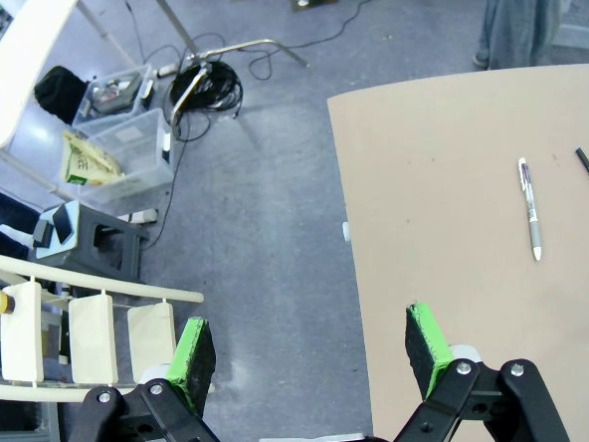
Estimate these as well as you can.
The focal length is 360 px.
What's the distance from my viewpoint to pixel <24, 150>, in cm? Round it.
Close to 222 cm.

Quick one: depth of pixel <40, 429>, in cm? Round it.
Roughly 125 cm.

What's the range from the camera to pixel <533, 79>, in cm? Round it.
Its depth is about 47 cm.

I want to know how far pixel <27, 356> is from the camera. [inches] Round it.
31 in from the camera.

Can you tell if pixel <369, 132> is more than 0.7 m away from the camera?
No

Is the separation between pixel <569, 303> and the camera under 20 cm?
No

